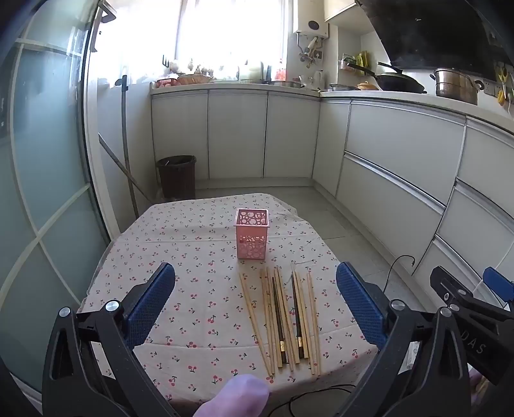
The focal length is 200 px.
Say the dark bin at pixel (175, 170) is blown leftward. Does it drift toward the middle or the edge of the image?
the edge
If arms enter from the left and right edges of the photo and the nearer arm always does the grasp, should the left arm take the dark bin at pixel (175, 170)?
yes
